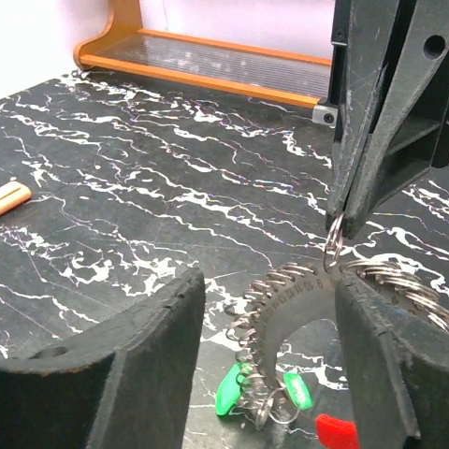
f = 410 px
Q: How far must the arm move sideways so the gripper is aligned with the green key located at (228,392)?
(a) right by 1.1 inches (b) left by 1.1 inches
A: (b)
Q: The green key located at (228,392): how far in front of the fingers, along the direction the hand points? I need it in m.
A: 0.005 meters.
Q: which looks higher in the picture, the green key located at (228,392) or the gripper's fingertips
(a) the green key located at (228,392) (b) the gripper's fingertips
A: (b)
